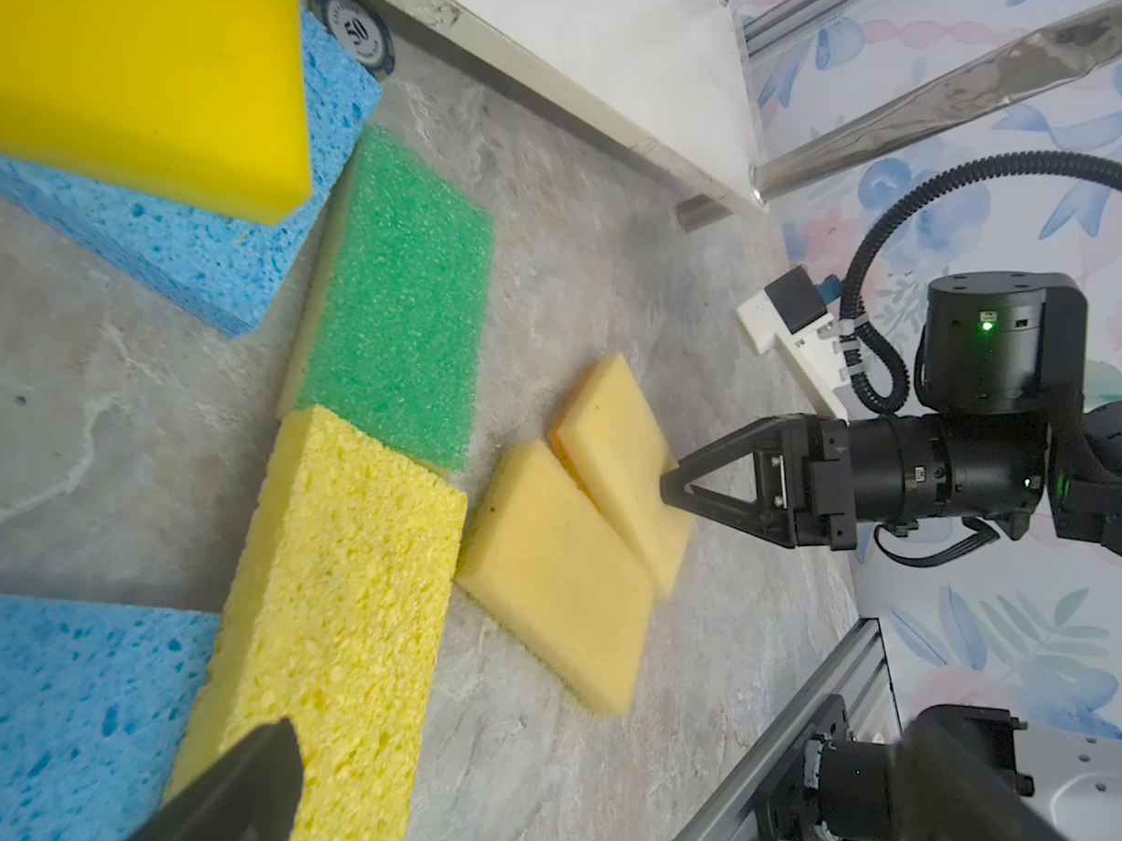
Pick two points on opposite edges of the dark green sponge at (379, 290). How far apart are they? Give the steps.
True size ≈ 7.0 cm
Edges: (314, 274), (484, 317)
Size in pixels = √((484 - 314)² + (317 - 274)²) = 175 px
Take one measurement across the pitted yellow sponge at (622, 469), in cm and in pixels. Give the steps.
True size ≈ 12.1 cm
Edges: (580, 385), (676, 577)
Size in pixels = √((676 - 580)² + (577 - 385)²) = 215 px
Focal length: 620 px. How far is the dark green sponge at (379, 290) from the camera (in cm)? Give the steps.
Distance = focal length · true size / size in pixels = 620 · 7.0 / 175 = 24.8 cm
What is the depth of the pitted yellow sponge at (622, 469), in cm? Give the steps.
Distance = focal length · true size / size in pixels = 620 · 12.1 / 215 = 34.9 cm
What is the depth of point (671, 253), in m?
0.484
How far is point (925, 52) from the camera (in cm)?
74.4
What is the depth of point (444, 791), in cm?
23.4
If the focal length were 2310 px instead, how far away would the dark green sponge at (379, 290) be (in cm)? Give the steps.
Distance = focal length · true size / size in pixels = 2310 · 7.0 / 175 = 92.4 cm
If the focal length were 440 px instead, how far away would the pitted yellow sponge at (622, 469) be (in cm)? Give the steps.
Distance = focal length · true size / size in pixels = 440 · 12.1 / 215 = 24.8 cm
